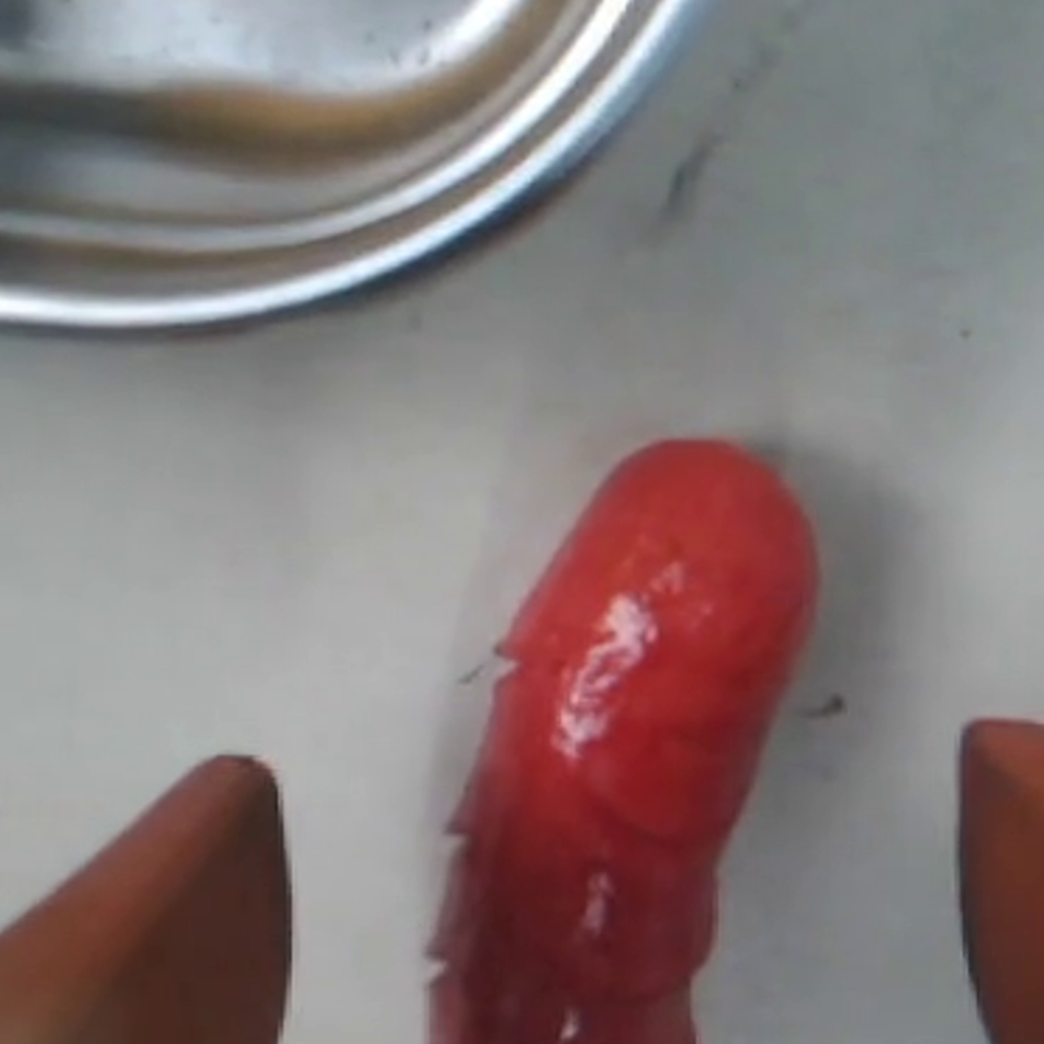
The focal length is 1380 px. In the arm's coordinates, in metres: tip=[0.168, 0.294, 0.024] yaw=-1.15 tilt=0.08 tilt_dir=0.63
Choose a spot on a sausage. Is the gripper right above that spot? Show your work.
Sausage: pixel (624, 809)
Where the gripper would land: (633, 819)
Error right in the image ≈ -0.001 m
Error up in the image ≈ 0.001 m
Image right, in the arm's axes = (cos(yaw), sin(yaw)) = (cos(-1.15), sin(-1.15)) = (0.408, -0.913)
Image up, in the arm's axes = (-sin(yaw), cos(yaw)) = (0.913, 0.408)
Move = error right × image right + error up × image up = -0.001 × (0.408, -0.913) + 0.001 × (0.913, 0.408) = (0.001, 0.001) m
Goal = tip + move = (0.168, 0.294) + (0.001, 0.001) = (0.169, 0.295) m
Length of the move = √(0.001² + 0.001²) = 0.001 m
Lined up (within 0.02 m)? 0.001 < 0.02, so yes
